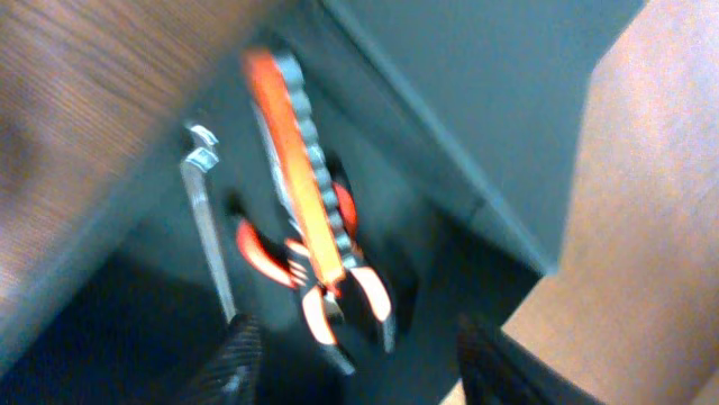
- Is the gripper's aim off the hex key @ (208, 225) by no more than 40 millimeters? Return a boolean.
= False
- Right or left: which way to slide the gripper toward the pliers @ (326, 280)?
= left
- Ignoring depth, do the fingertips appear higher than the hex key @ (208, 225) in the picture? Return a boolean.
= False
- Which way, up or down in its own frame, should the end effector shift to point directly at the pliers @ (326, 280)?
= down
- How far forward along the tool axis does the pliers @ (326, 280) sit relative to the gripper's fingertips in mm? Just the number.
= 84
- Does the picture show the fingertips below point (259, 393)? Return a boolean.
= False
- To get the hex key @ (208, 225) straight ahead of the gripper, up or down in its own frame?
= down
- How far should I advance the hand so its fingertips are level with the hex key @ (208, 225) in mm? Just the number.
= 96
